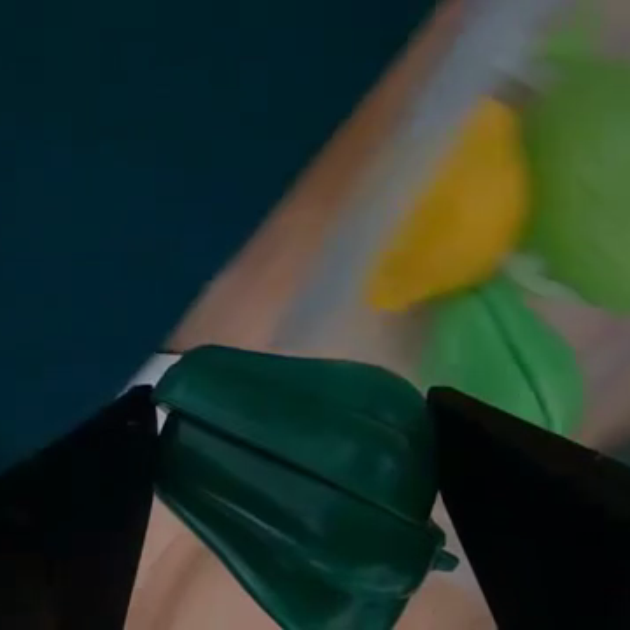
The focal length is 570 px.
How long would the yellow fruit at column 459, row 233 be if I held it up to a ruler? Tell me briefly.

The length of the yellow fruit at column 459, row 233 is about 2.0 inches.

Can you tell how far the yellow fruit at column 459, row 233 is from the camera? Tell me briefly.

Along the camera's viewing axis, the yellow fruit at column 459, row 233 is 5.6 inches out.

